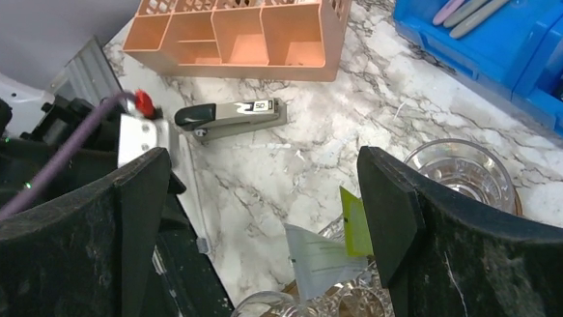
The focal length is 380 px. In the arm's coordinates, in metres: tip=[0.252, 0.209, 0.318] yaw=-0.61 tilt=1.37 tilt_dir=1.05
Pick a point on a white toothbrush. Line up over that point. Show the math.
White toothbrush: at (473, 21)
Spot straight below the gripper: (351, 212)
Offset right in the picture ≈ 0.126 m
Offset up in the picture ≈ 0.231 m
Picture right, in the arm's axes = (cos(yaw), sin(yaw)) = (cos(-0.61), sin(-0.61)) = (0.820, -0.573)
Picture up, in the arm's axes = (-sin(yaw), cos(yaw)) = (0.573, 0.820)
Move = offset right × picture right + offset up × picture up = 0.126 × (0.820, -0.573) + 0.231 × (0.573, 0.820) = (0.236, 0.117) m
Target = tip + move = (0.252, 0.209) + (0.236, 0.117) = (0.488, 0.326) m
Length of the move = √(0.236² + 0.117²) = 0.263 m
Lined up before moving (within 0.02 m)? 0.263 ≥ 0.02, so no
